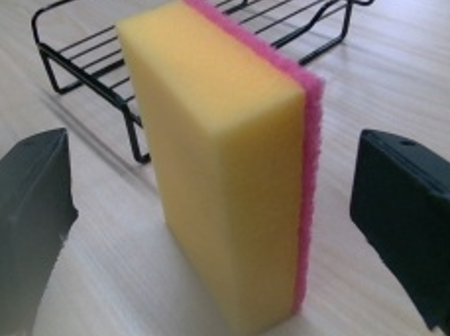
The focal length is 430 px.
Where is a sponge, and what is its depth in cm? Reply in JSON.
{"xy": [228, 97], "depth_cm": 10.1}
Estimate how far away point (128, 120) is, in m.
0.22
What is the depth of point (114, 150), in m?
0.26
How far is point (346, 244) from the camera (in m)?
0.19
